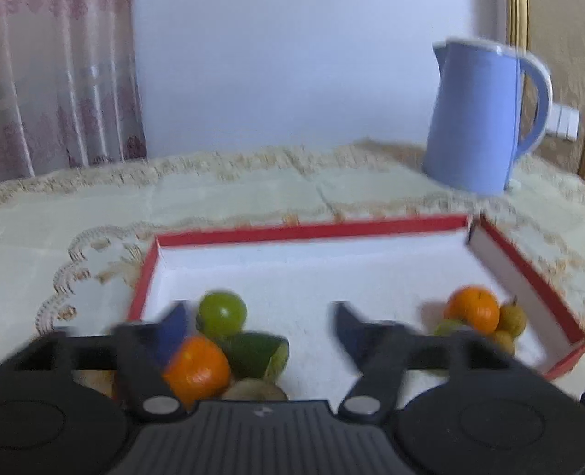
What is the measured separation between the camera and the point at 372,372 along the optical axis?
2.95 inches

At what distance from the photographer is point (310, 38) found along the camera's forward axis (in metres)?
0.900

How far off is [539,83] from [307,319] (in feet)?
1.546

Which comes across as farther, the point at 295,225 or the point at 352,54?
the point at 352,54

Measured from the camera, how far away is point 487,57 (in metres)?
0.370

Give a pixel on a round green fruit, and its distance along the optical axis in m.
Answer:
(221,312), 0.202 m

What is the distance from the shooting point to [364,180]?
18.61 inches

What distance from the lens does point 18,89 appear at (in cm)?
57.6

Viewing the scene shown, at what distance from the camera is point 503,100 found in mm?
395

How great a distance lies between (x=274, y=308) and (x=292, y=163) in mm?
316

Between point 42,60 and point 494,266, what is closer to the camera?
point 494,266

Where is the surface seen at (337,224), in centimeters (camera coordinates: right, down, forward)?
(3.8, -1.1, 29.2)

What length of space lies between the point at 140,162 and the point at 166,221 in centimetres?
20.7

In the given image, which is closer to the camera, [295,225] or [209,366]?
[209,366]

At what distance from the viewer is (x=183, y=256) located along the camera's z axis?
0.272 metres

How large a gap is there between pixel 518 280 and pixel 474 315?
0.094 m

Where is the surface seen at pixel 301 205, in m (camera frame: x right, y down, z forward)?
(0.011, -0.036, 0.395)

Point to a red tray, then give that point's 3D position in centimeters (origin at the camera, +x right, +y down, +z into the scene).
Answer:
(309, 228), at (1.4, -0.7, 28.8)

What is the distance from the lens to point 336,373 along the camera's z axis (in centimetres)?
20.0
